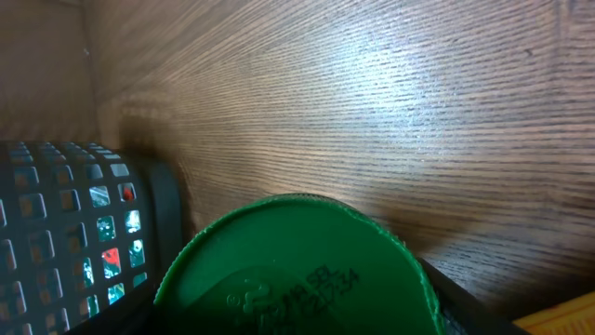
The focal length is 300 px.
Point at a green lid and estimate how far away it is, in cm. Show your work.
Position in the image: (294, 269)
Endpoints: (173, 264), (419, 264)
Size in the image = 419 - 173 = 246 px
Physical size ~ 5.8 cm
Distance = focal length * physical size / size in the image = 300 * 5.8 / 246 = 7.1 cm
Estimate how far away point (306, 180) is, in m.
0.19
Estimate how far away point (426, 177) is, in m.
0.13
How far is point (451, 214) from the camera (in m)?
0.13
